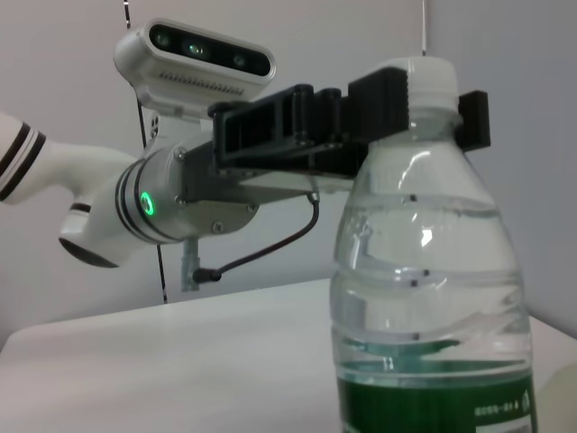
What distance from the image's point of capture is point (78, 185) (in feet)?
1.34

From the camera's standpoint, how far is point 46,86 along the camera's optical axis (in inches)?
26.59

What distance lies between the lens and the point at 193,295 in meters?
0.79

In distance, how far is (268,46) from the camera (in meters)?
0.74

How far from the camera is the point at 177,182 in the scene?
250mm

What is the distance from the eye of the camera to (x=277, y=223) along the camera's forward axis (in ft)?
2.63

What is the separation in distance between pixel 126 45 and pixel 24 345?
48.5cm

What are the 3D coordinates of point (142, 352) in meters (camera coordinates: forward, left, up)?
(0.603, 0.166, -0.147)

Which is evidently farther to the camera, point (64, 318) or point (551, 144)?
point (64, 318)

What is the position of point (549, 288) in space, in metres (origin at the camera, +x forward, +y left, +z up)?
(0.628, -0.291, -0.080)

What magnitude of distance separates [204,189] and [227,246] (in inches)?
21.88

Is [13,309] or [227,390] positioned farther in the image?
[13,309]

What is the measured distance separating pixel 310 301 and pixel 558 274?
0.30 metres

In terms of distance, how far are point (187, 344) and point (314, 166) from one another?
49.4 cm

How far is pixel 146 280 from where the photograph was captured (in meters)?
0.76

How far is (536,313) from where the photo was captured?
657mm
